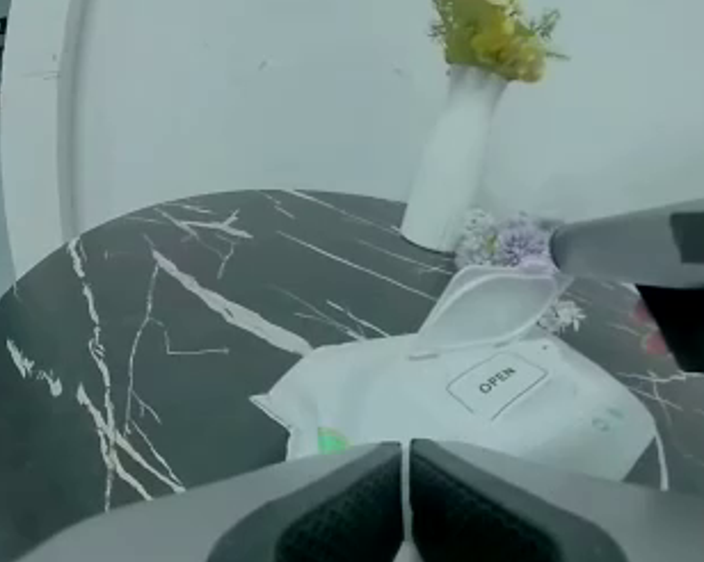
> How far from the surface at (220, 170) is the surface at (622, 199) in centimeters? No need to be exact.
approximately 74cm
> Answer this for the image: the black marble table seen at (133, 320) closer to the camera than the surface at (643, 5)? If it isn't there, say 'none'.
yes
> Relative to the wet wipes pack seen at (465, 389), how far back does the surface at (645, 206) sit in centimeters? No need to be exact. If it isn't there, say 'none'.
approximately 35cm
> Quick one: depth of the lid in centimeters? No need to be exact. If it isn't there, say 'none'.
approximately 14cm
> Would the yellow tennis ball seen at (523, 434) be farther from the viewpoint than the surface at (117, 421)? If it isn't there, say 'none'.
none
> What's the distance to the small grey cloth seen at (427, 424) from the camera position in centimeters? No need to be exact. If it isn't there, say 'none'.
none
